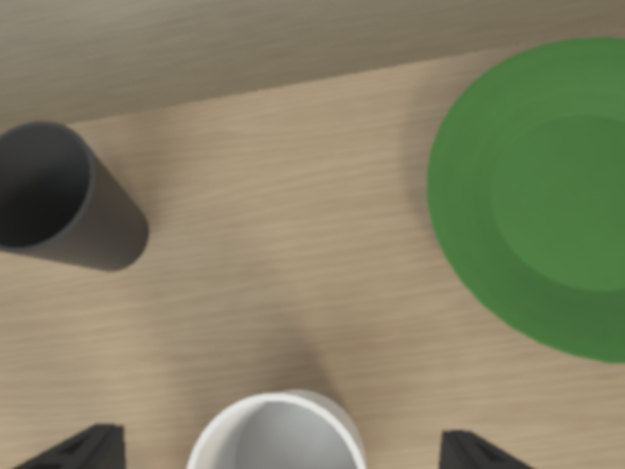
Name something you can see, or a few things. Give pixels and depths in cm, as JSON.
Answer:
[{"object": "cup", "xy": [47, 194], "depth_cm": 30.9}, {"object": "plate", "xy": [618, 200], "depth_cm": 31.5}]

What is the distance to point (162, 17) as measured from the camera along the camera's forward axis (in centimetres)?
57.2

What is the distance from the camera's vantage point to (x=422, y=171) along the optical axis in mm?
338

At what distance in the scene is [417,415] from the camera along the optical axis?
0.288 m

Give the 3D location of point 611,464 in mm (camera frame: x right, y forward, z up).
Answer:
(176, 271, -136)

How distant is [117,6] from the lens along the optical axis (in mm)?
548

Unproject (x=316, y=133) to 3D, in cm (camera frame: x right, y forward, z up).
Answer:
(0.3, 35.5, 7.5)

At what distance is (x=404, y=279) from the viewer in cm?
31.5

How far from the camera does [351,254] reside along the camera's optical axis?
1.063ft

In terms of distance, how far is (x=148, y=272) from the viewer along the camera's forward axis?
0.334m

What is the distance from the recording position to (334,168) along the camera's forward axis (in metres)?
0.345
